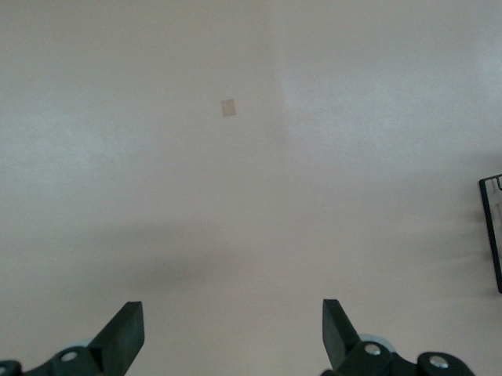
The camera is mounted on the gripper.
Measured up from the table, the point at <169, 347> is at 0.0 cm.
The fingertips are 39.9 cm off the table.
